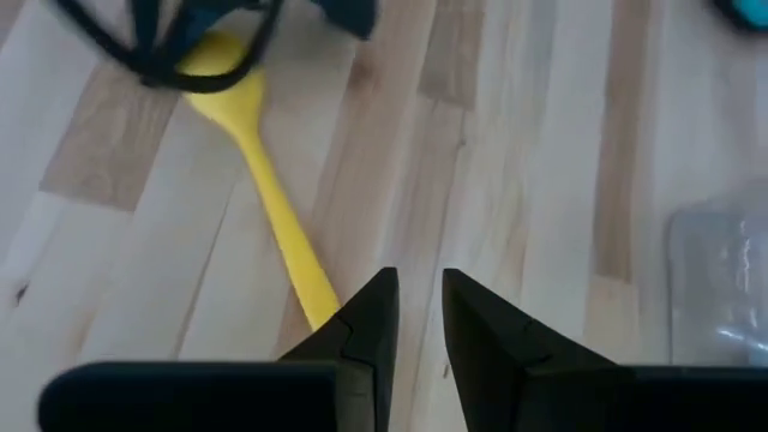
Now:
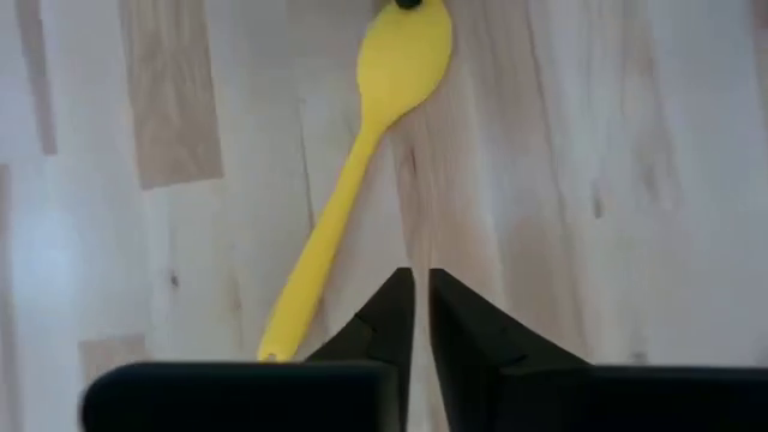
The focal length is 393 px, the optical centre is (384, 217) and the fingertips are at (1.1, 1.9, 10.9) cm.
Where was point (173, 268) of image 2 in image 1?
[28, 279]
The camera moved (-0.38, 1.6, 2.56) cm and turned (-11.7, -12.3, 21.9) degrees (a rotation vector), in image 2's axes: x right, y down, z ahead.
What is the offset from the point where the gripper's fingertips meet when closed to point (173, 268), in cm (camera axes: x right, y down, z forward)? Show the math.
Match in image 1: (28, 279)
Lens distortion: small, but the parallax is too slight for a reliable depth
Estimated depth ≈ 20.1 cm
Right of the camera = (x - centre x) * depth / focal length = (173 - 384) * 20.1 / 393 = -10.8 cm
Down from the camera = (y - centre y) * depth / focal length = (268 - 217) * 20.1 / 393 = 2.6 cm
Offset = (right, down, depth) - fingertips = (-10.8, 2.6, 20.1) - (1.1, 1.9, 10.9) = (-11.9, 0.7, 9.2) cm
Is that point where the fingertips would close? no
